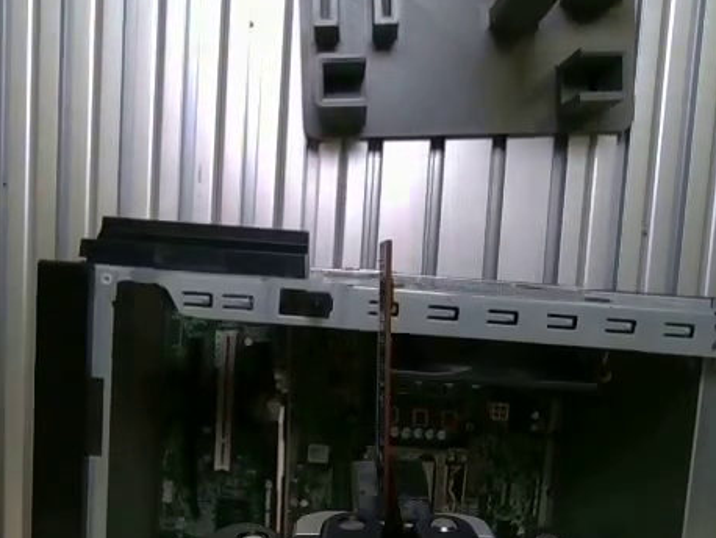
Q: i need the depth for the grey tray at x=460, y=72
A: Approx. 39.3 centimeters
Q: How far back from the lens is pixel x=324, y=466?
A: Approx. 38.7 centimeters
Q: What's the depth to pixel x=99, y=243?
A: Approx. 24.1 centimeters
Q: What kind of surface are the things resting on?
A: A ridged, silver metal surface
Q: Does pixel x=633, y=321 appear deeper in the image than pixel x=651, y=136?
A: No
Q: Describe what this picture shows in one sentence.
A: An open computer case with a circuit board inside lies on a ridged metal surface, with a gripper at the bottom edge holding a thin upright board and a dark grey plastic fixture at the top.
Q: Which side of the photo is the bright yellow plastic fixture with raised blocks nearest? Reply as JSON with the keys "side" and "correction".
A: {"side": "top", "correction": "The plastic fixture with raised blocks is dark grey, not bright yellow."}
